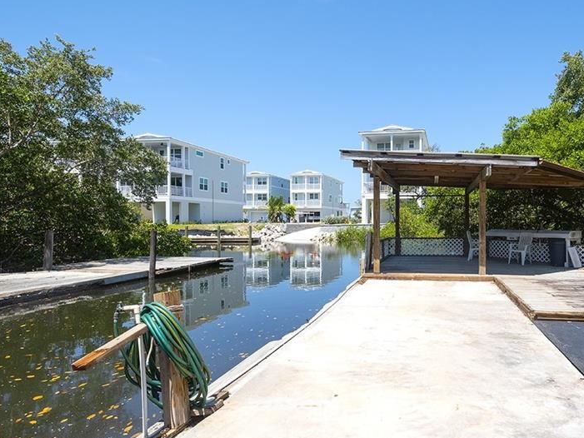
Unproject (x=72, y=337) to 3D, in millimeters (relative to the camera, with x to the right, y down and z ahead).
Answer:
(-4145, 2282, 9111)

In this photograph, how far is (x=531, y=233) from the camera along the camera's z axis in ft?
45.6

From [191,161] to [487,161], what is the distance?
41.5m

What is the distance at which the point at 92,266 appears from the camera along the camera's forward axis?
18660mm

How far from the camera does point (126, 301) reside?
13037mm

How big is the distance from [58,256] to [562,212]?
2054 centimetres

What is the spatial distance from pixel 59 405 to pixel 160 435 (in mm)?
3169

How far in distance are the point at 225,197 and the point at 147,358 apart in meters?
52.6

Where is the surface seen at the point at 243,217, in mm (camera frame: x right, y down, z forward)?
(-6173, -93, 61470)

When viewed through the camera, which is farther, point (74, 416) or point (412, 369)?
point (74, 416)

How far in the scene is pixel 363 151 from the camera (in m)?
10.5

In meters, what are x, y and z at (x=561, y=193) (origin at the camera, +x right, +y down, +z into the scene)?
(9.66, -0.93, 15.34)

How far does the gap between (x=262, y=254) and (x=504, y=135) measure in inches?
712

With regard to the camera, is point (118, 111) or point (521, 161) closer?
point (521, 161)

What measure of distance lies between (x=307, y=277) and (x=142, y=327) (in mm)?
15749

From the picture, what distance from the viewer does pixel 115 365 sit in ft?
22.8

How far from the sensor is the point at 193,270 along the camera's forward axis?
20048 mm

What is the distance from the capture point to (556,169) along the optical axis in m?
10.9

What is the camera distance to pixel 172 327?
10.1 ft

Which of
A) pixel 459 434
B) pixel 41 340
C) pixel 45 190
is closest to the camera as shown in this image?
pixel 459 434

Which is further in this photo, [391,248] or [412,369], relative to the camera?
[391,248]

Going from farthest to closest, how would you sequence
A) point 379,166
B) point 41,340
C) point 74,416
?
1. point 379,166
2. point 41,340
3. point 74,416

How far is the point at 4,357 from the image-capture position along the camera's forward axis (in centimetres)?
783
